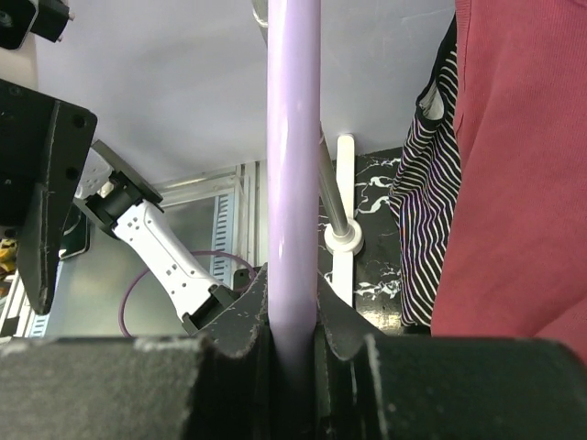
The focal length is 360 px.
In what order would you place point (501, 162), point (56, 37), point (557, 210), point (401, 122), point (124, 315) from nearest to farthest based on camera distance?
point (56, 37), point (557, 210), point (501, 162), point (401, 122), point (124, 315)

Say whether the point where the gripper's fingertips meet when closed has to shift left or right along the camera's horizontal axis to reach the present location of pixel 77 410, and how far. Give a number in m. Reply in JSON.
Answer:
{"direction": "left", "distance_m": 0.017}

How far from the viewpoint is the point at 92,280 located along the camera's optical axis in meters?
0.68

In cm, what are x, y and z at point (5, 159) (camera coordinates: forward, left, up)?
(20.4, 16.8, 3.7)

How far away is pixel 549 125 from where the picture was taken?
8.93 inches

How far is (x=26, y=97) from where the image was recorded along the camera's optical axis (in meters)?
0.20

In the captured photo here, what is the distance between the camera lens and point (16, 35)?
0.20 meters

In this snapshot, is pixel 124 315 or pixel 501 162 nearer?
pixel 501 162

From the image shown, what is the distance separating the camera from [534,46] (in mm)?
215

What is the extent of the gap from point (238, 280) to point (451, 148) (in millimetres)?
359

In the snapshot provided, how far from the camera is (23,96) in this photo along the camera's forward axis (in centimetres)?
20.1

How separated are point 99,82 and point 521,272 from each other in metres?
0.57

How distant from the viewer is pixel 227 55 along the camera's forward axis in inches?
18.52

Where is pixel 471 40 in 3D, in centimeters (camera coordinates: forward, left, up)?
(26.2, -12.9, 13.5)

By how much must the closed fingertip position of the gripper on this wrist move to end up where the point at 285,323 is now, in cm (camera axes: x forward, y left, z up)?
(-6.5, 0.1, -0.4)

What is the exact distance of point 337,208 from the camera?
0.45 m

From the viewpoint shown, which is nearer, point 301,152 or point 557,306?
point 301,152

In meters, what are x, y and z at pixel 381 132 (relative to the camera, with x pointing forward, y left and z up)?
(0.598, -0.140, 0.153)

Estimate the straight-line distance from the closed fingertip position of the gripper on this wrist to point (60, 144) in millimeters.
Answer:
161

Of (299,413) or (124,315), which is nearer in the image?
(299,413)

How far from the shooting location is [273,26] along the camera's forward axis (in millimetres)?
77

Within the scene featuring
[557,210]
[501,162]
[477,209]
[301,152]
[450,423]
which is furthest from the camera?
[477,209]

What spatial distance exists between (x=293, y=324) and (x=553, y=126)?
233 mm

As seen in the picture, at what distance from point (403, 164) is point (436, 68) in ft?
0.41

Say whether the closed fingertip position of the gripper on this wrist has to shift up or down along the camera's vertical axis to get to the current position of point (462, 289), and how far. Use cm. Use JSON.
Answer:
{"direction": "down", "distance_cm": 4.9}

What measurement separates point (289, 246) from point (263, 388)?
0.03m

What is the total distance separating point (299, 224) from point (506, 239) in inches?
11.33
